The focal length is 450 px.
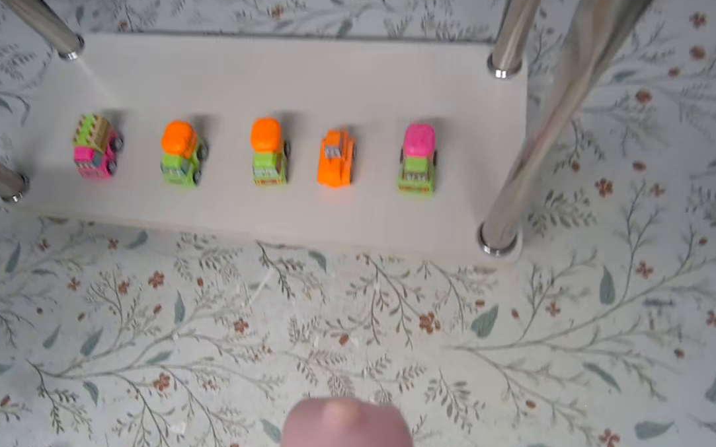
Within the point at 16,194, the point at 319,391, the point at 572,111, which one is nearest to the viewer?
the point at 572,111

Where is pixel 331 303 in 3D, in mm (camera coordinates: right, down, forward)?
(-26, 72, 426)

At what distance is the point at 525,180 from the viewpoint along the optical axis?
252mm

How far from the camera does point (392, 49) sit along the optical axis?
43.3 cm

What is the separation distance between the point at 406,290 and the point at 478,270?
7.0 centimetres

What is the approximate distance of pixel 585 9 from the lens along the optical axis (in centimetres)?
15.7

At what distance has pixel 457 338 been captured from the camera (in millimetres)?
401

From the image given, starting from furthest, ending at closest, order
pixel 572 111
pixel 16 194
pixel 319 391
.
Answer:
pixel 16 194, pixel 319 391, pixel 572 111

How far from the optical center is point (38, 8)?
1.437ft

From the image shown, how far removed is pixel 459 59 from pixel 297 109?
0.159m

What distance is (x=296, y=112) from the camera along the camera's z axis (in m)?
0.423

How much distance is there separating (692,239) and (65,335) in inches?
23.90

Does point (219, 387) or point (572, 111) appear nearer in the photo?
point (572, 111)

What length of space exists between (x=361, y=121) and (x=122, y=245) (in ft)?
0.936

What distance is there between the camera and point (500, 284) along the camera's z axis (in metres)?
0.413

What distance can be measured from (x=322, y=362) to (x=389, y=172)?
0.568 feet

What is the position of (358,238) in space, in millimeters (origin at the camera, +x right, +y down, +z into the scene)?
(-1, 12, 375)

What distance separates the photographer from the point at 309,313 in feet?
1.394

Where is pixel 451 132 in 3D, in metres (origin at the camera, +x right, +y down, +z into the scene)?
(0.082, -0.075, 0.396)

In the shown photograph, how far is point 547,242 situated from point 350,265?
0.187 meters

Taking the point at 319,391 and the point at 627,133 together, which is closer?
the point at 319,391

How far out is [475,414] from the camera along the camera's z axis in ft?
1.243

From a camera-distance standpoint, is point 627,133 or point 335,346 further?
point 627,133
